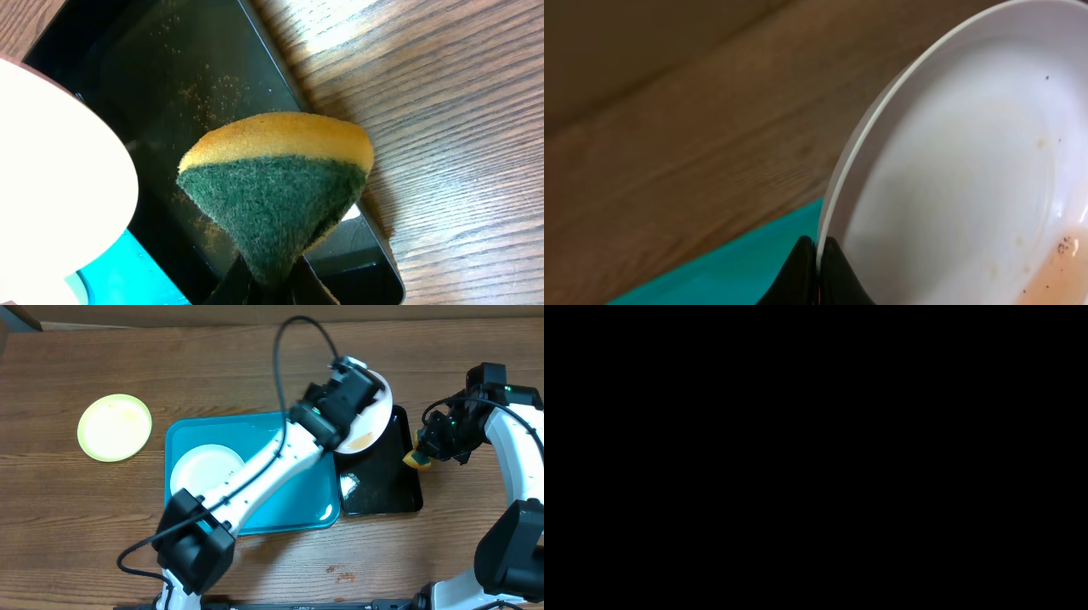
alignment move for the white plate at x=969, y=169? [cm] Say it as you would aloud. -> six centimetres right / two centimetres up
